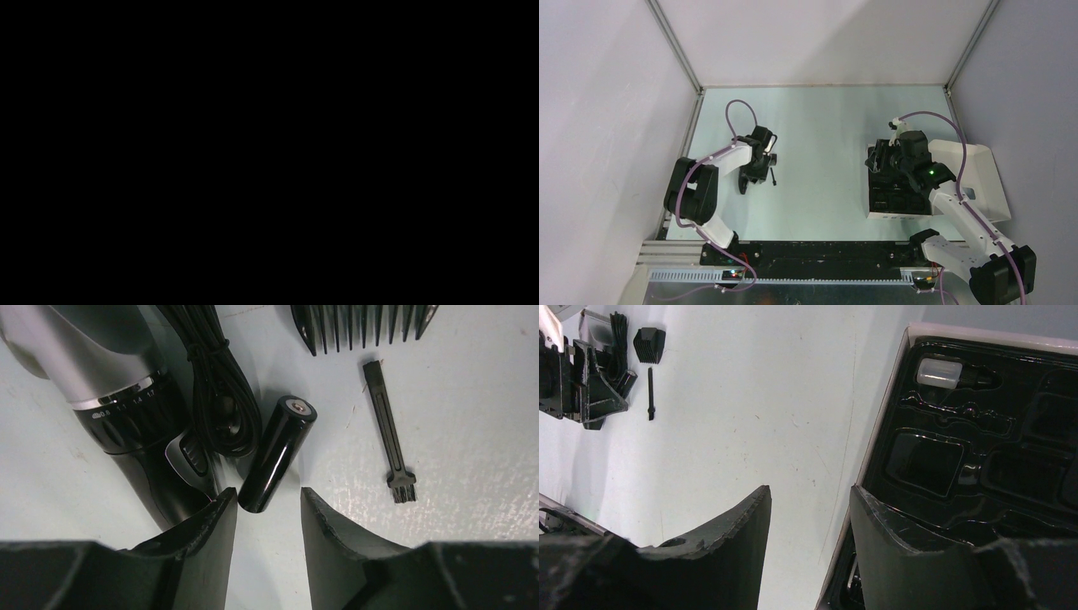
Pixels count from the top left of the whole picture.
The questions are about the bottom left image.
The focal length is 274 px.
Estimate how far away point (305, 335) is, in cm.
10.1
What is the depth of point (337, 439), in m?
0.133
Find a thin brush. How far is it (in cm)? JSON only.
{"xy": [389, 435], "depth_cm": 12.6}
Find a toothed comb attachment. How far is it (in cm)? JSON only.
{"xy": [362, 324], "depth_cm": 9.8}
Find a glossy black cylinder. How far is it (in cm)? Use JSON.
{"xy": [280, 451], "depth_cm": 12.2}
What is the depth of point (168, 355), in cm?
12.0
